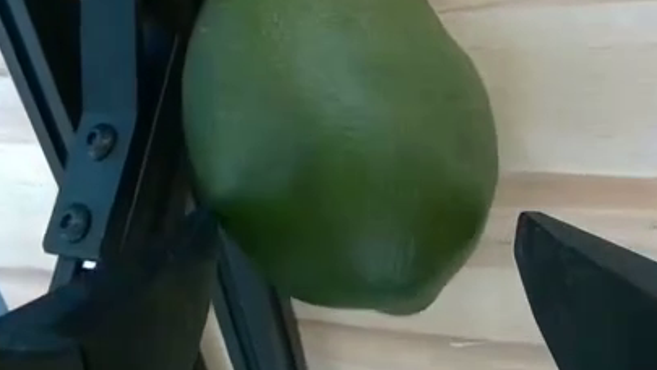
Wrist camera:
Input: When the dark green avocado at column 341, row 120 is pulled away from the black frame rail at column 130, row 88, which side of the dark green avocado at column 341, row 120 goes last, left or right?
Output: left
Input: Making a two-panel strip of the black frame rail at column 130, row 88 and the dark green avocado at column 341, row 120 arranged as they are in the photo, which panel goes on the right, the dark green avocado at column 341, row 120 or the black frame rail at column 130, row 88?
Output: the dark green avocado
